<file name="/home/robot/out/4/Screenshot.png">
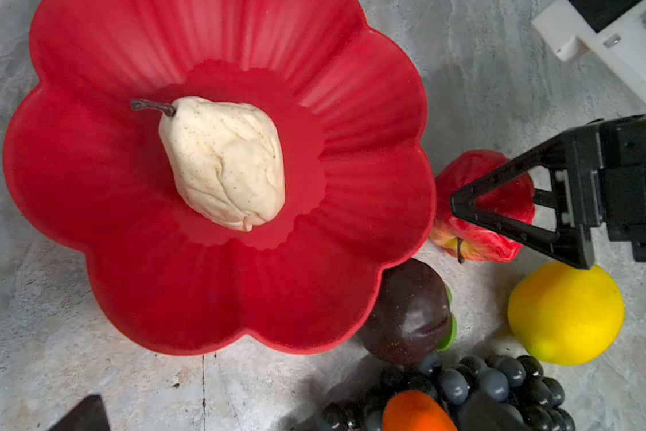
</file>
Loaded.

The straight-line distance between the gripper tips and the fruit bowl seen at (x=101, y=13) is 23.1 centimetres.
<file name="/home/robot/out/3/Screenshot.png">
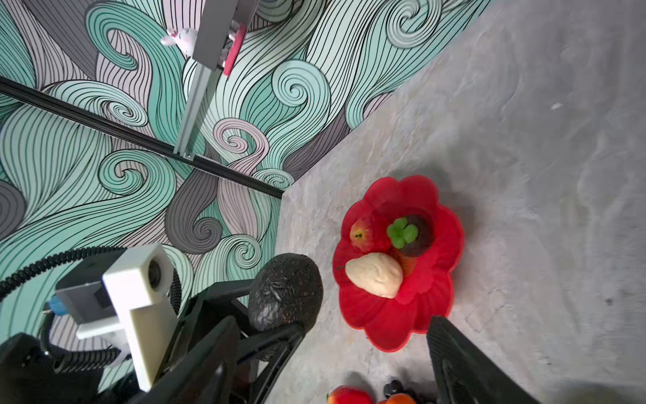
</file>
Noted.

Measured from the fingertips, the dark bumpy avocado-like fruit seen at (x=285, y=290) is 7.8 centimetres away.
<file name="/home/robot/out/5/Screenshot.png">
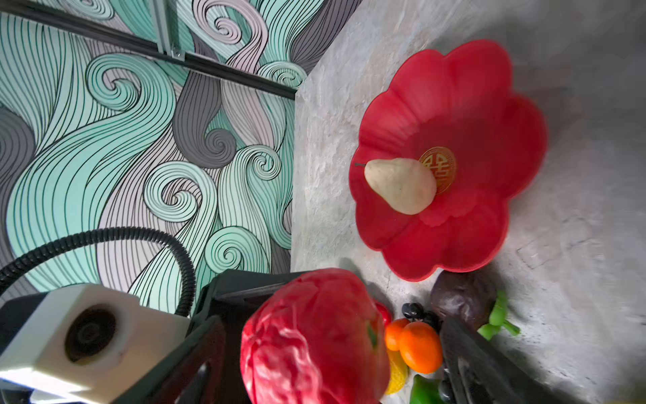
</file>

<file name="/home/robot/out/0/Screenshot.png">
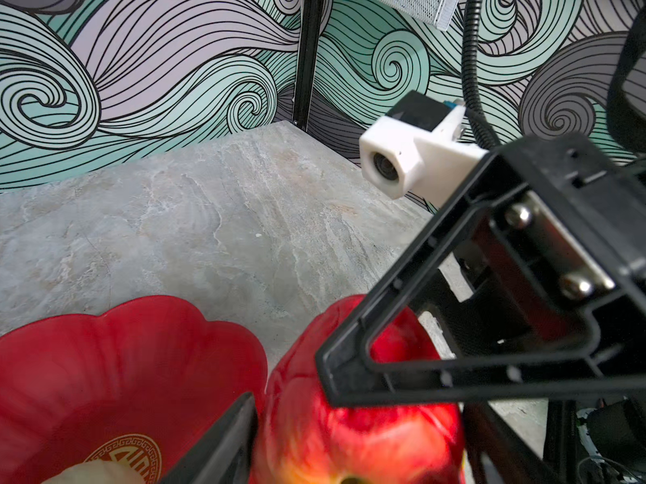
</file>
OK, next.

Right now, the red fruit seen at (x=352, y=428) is 2.5 centimetres from the gripper tips.
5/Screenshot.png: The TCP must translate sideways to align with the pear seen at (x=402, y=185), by 8.7 centimetres to the right.
